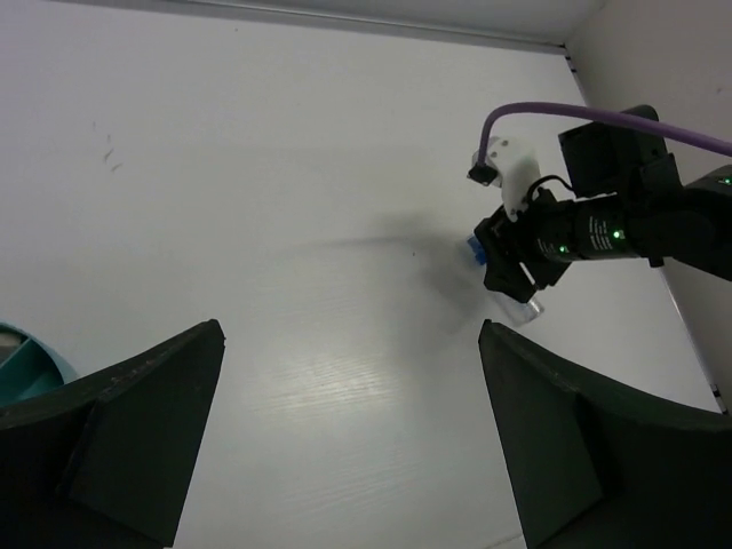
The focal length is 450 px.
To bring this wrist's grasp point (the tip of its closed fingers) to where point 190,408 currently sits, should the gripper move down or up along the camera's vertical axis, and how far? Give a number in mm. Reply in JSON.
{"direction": "down", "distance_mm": 18}

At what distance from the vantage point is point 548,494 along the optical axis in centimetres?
9.5

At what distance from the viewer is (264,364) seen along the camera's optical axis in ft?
1.486

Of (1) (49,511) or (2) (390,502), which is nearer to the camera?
(1) (49,511)

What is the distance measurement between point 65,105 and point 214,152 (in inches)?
6.33

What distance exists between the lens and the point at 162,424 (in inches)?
4.20

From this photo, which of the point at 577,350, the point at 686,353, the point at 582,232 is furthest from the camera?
the point at 686,353

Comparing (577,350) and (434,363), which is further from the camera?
(577,350)

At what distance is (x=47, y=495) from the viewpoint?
69 mm

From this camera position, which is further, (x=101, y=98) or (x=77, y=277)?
(x=101, y=98)

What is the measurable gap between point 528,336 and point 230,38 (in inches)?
21.70

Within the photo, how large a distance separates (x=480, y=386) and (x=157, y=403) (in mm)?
464

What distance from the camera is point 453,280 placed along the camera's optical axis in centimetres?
56.1

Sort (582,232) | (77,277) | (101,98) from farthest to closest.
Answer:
(101,98) → (77,277) → (582,232)

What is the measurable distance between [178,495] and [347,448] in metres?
0.353

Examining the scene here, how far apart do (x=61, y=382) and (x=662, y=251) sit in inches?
19.15

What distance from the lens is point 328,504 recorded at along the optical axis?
42.3 centimetres

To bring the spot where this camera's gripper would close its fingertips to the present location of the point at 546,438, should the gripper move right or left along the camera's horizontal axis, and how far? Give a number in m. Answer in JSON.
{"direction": "right", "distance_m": 0.045}

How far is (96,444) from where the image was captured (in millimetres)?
81

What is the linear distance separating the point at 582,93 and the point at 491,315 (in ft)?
1.804

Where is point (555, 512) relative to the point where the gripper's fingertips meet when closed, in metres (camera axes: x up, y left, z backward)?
(-0.031, -0.045, 0.057)

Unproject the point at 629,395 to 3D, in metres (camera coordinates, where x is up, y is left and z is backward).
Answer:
(-0.023, -0.049, -0.084)

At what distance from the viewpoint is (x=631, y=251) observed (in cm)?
35.5

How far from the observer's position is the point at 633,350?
0.614 meters

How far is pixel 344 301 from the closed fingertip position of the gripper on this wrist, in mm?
357

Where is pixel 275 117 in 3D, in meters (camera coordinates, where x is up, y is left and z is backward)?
(0.200, 0.121, -0.566)

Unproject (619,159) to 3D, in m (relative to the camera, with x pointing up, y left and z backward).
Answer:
(0.090, -0.194, -0.346)
